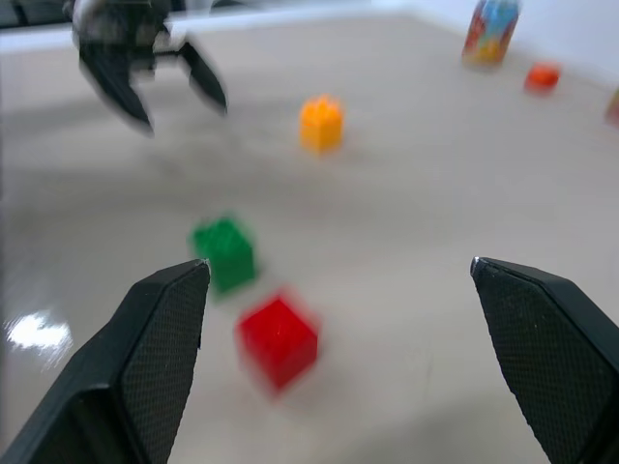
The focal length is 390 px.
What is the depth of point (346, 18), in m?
0.774
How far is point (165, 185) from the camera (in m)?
0.317
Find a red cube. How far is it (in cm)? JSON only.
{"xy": [278, 340], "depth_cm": 17.3}
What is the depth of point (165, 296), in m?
0.073
